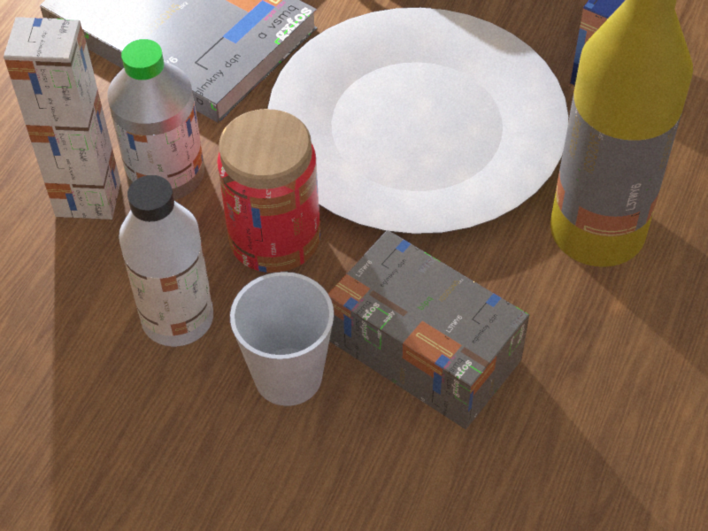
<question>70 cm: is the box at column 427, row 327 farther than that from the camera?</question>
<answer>Yes</answer>
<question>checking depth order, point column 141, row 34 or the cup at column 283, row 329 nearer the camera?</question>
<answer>cup at column 283, row 329</answer>
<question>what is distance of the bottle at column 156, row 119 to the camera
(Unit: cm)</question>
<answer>98.5</answer>
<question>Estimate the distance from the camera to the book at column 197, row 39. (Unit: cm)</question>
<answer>113.6</answer>
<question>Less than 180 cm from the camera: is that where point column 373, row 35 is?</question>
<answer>Yes</answer>
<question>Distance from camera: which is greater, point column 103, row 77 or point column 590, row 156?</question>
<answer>point column 103, row 77</answer>
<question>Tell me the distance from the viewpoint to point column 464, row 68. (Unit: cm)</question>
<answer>113.7</answer>
